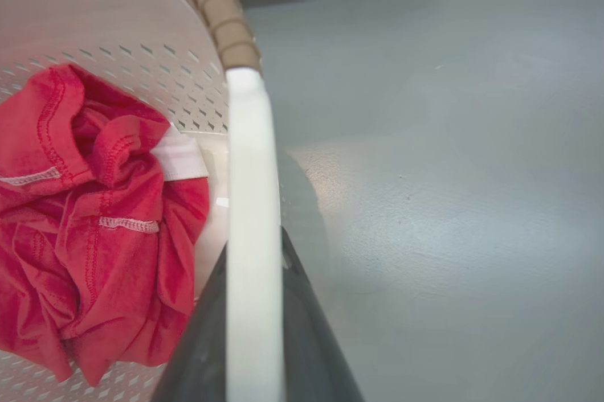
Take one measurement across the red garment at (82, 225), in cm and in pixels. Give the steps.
Physical size ≈ 18.3 cm
Edges: (13, 95), (156, 364)
Size in pixels = √((156 - 13)² + (364 - 95)²) = 305 px
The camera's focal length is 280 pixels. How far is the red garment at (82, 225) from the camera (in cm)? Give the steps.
Distance = focal length · physical size / size in pixels = 280 · 18.3 / 305 = 16.8 cm
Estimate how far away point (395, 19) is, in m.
0.199
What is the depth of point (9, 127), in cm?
14.7
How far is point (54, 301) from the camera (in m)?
0.168
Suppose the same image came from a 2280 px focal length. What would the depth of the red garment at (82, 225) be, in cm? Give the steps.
Distance = focal length · physical size / size in pixels = 2280 · 18.3 / 305 = 136.8 cm
